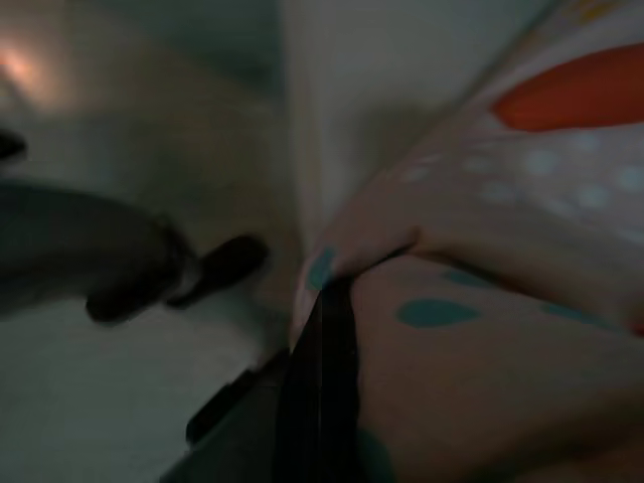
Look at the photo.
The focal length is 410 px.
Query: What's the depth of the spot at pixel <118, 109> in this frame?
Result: Its depth is about 86.8 cm.
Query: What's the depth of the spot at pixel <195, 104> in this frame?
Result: Its depth is about 85.6 cm.
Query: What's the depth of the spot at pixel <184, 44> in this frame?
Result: Its depth is about 86.8 cm.
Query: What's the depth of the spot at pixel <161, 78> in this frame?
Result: Its depth is about 86.6 cm.
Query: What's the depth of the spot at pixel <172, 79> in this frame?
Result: Its depth is about 86.4 cm.
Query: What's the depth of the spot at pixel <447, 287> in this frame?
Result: Its depth is about 7.4 cm.
